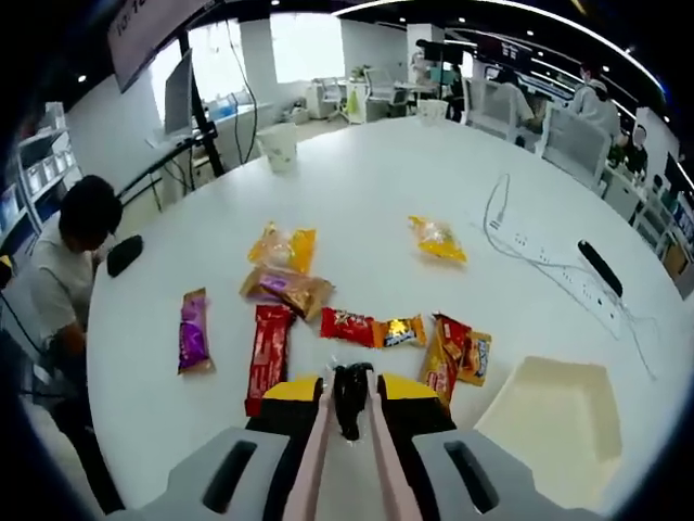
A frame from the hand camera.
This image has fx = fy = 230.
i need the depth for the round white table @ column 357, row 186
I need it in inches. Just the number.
13.3
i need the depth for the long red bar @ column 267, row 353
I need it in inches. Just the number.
6.3
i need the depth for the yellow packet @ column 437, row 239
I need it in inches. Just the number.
8.7
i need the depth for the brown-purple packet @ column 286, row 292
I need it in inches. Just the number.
7.6
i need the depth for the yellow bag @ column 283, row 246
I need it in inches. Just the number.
9.1
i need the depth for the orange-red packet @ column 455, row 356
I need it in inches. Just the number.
5.9
